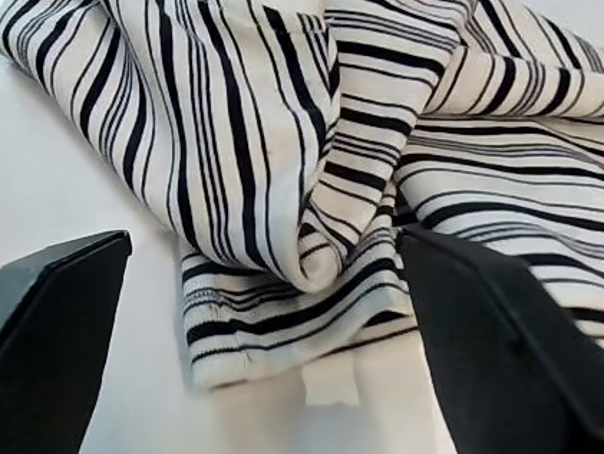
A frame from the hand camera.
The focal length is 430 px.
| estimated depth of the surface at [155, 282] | 12.9 cm |
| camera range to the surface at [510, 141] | 15.2 cm |
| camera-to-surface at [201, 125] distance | 12.2 cm |
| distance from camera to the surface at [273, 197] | 11.1 cm |
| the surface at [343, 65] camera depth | 13.2 cm |
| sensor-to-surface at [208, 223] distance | 11.8 cm |
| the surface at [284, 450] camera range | 11.2 cm |
